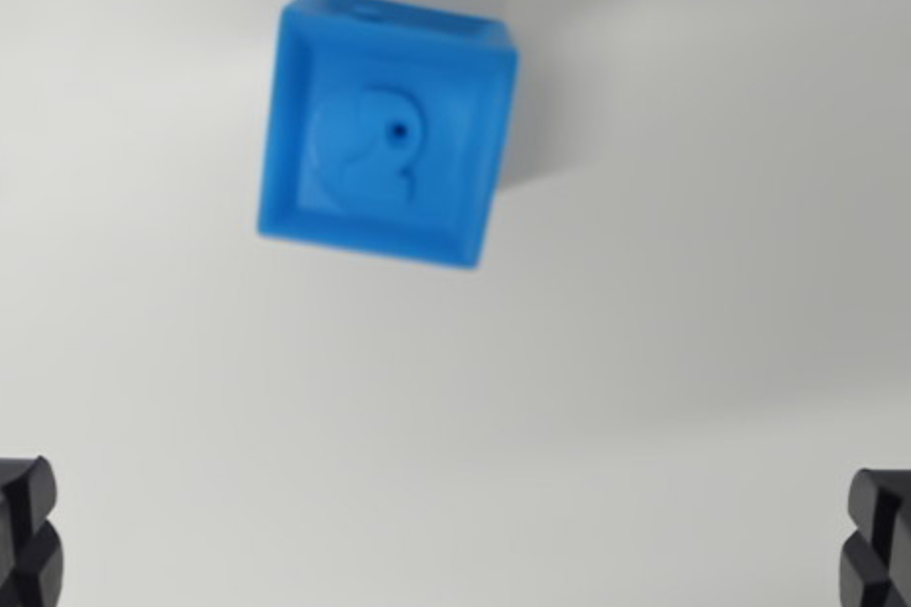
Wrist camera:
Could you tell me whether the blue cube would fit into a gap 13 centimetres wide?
yep

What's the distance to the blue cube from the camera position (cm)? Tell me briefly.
Maybe 22.7 centimetres.

